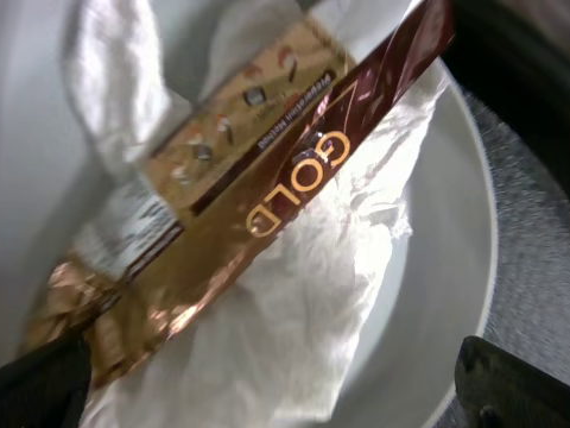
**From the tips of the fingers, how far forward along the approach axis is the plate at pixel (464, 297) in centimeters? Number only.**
3.3

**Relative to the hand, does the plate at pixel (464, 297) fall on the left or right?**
right

